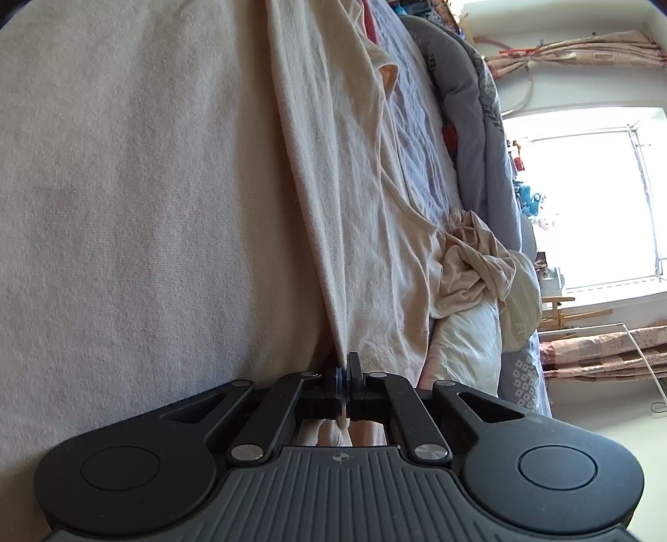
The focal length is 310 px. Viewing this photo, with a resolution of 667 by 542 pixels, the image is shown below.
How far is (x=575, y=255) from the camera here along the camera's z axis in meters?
2.152

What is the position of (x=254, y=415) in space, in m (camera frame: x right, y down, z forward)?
(-0.021, 0.031, 0.070)

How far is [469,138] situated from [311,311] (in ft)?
2.446

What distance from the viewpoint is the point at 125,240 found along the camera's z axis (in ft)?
0.207

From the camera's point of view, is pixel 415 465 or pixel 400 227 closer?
pixel 415 465

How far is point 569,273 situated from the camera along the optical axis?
2.194 metres

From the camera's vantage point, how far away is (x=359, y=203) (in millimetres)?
173

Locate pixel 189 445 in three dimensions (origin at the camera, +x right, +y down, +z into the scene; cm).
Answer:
(-3.2, 3.3, 5.4)

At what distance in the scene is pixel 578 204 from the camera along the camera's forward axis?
6.782 feet

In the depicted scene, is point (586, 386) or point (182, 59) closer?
point (182, 59)

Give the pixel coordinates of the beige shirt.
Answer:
(346, 200)

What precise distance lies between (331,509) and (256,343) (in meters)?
0.072

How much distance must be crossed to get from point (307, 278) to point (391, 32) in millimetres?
543

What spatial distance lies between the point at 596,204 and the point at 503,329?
243.8 centimetres

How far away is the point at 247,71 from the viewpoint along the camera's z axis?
0.099m

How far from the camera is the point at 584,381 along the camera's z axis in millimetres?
1514

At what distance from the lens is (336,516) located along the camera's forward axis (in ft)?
0.131

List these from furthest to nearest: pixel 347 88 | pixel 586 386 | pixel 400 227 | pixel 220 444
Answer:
pixel 586 386 → pixel 400 227 → pixel 347 88 → pixel 220 444
